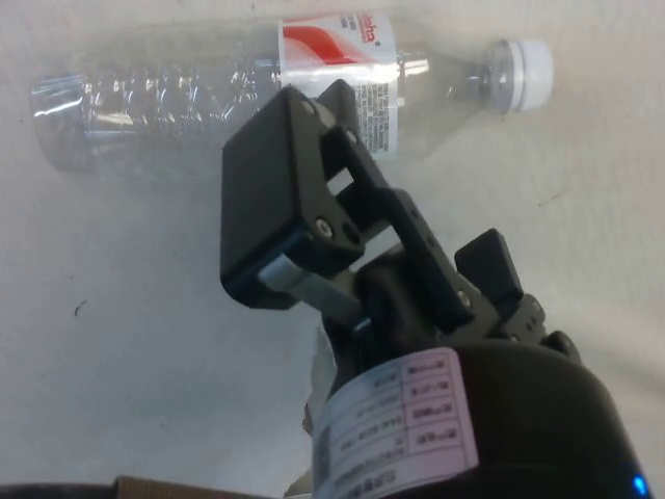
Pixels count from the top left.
Question: Could you estimate how far point (91,396) is from the camera in centimeters?
Answer: 45.7 cm

Question: Given point (111,478) and point (416,88), return the one farther from the camera.
Answer: Point (111,478)

Question: Compare the depth of point (634,359) and the bottle near (188,98). Which is farther?
Answer: Point (634,359)

Question: Say whether point (200,108) is located less than 63 cm from the camera that shot this. Return a boolean.
Answer: True

